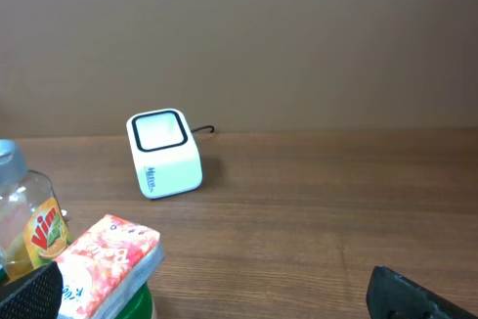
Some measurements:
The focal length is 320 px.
end effector to the bottle at (23,223) axial: 127 mm
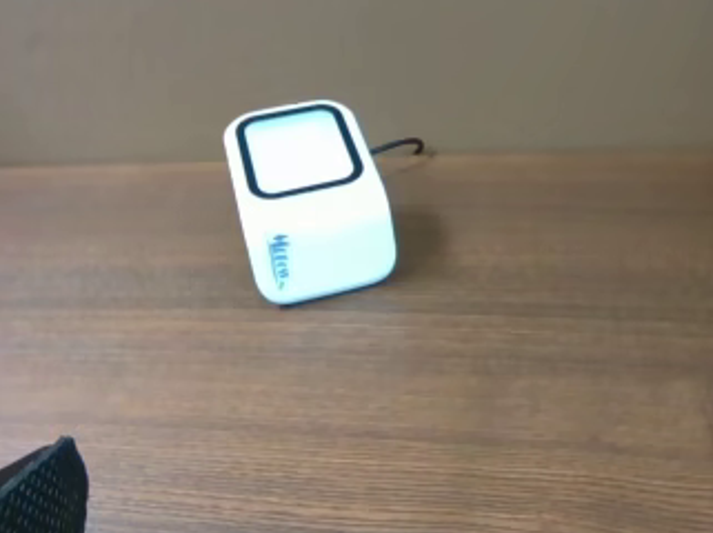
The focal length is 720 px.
end effector to the white cube scanner at (314,207) axial: 321 mm
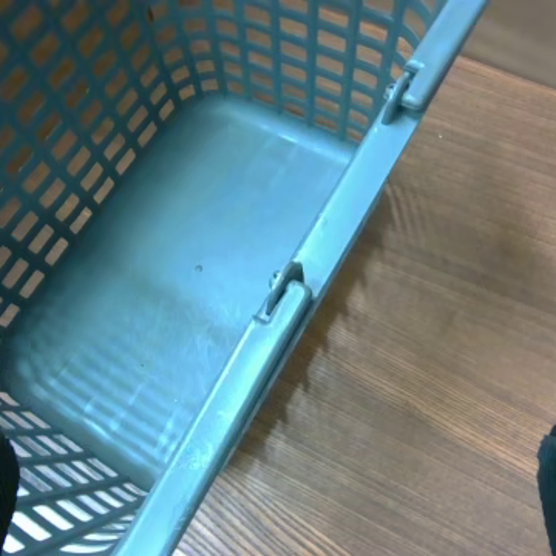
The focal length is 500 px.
end effector to the basket at (87,170) axial: 370 mm
